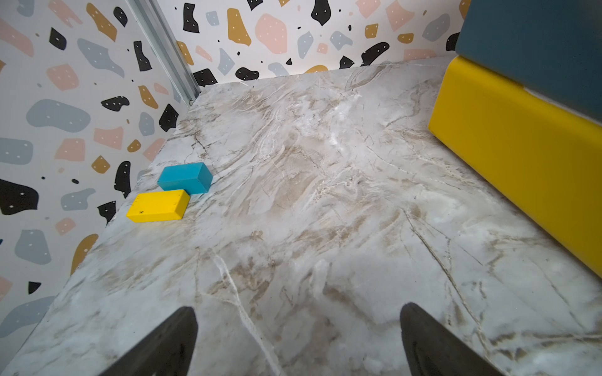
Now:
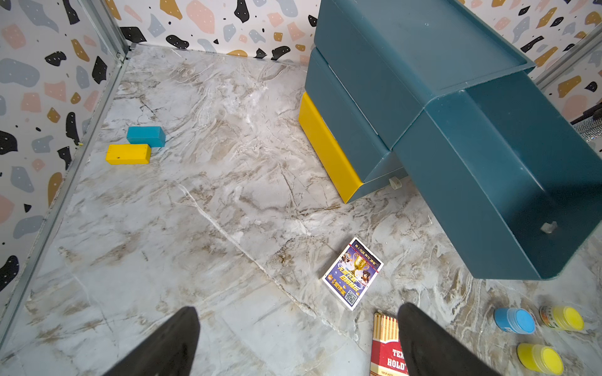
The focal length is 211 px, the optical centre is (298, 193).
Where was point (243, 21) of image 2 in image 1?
[322, 23]
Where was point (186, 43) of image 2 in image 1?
[256, 74]
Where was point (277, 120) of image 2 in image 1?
[385, 135]
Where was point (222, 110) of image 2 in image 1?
[294, 133]
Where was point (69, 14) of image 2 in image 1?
[140, 61]
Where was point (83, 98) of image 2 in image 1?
[143, 146]
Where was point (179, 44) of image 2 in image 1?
[249, 77]
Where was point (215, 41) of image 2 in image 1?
[288, 62]
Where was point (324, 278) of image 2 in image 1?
out of view
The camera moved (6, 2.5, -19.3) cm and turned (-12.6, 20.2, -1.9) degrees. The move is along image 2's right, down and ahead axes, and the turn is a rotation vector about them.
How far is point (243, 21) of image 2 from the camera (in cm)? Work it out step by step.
Match in image 1: (322, 23)
Lens distortion: small, but non-square pixels can throw off triangulation
Estimated depth ≈ 47.3 cm
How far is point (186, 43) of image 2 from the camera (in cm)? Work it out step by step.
Match in image 1: (256, 74)
Lens distortion: small, but non-square pixels can throw off triangulation
Estimated depth ≈ 50.6 cm
